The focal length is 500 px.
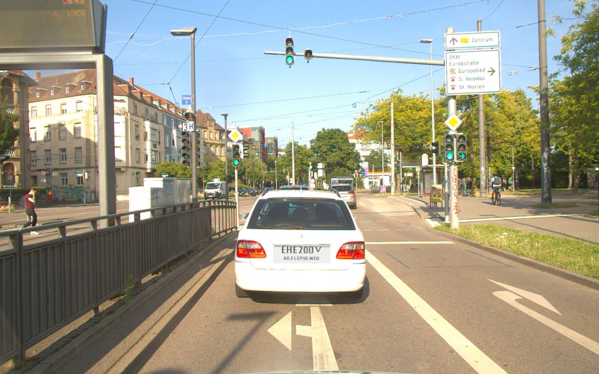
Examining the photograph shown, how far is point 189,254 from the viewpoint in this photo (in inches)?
385

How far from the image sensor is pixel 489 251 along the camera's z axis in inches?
479

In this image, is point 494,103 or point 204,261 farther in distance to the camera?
point 494,103

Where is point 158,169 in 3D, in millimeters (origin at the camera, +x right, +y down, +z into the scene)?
(-22345, -2179, 77253)

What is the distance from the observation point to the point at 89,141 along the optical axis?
7039 cm

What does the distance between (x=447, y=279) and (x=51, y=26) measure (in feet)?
22.2

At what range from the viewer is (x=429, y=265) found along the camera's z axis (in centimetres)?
989

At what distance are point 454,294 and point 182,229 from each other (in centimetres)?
477

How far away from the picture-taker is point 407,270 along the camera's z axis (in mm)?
9501

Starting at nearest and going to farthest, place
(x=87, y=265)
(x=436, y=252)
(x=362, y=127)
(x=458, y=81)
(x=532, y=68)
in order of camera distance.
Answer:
1. (x=87, y=265)
2. (x=436, y=252)
3. (x=458, y=81)
4. (x=532, y=68)
5. (x=362, y=127)

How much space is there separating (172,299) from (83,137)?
71.4 metres

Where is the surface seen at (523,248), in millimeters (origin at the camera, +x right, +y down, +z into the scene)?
(4882, 1373, 11243)

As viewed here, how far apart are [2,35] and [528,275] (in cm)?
856

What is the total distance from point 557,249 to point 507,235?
9.83 feet

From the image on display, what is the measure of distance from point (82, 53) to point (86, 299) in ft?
8.73

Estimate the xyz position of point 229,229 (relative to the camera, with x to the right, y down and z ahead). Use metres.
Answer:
(-2.33, 1.35, 15.72)

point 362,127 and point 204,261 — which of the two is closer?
point 204,261

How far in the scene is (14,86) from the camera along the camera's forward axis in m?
49.7

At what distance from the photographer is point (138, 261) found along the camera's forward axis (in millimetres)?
6420

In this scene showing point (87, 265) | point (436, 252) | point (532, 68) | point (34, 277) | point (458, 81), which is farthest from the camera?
point (532, 68)

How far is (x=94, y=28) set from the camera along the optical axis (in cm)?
563

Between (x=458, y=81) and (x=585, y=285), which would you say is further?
(x=458, y=81)

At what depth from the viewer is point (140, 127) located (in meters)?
77.2
